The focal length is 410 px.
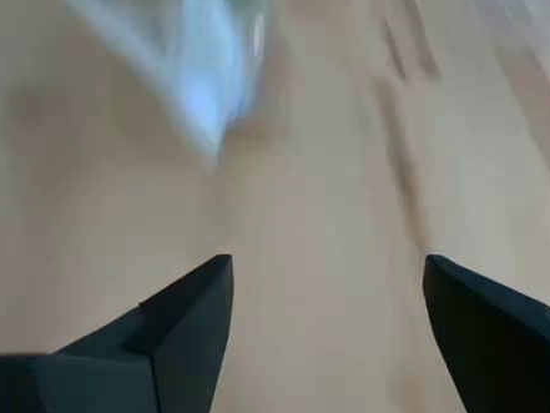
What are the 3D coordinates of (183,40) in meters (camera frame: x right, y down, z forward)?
(-0.048, -0.087, 0.213)

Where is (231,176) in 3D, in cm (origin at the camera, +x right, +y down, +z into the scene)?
(-1.9, -1.3, 18.1)

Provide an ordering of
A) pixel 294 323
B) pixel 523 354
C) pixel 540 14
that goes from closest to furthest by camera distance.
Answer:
pixel 523 354 < pixel 294 323 < pixel 540 14

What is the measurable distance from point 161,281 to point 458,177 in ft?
0.48

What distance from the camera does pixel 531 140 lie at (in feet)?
0.70

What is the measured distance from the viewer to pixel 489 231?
0.608 ft

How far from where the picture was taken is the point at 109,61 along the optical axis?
7.88 inches

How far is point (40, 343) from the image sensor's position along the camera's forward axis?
0.14 m

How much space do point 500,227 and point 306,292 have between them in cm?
10.1

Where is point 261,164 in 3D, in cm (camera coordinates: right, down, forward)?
(-0.6, -1.9, 18.5)

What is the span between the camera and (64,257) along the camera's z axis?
156 mm

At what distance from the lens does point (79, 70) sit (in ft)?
0.64

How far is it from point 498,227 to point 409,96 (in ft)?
0.27

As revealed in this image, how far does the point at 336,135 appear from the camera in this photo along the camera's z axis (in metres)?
0.20

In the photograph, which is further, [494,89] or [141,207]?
[494,89]

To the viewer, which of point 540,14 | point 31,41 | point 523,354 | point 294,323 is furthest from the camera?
point 540,14

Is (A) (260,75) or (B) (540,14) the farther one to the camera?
(B) (540,14)

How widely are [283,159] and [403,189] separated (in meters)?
0.06

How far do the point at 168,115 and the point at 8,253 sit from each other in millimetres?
86

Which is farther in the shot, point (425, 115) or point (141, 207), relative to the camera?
point (425, 115)

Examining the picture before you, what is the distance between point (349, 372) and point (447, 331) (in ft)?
0.23

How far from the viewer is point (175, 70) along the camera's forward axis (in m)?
0.20

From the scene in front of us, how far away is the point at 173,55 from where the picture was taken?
0.680 feet
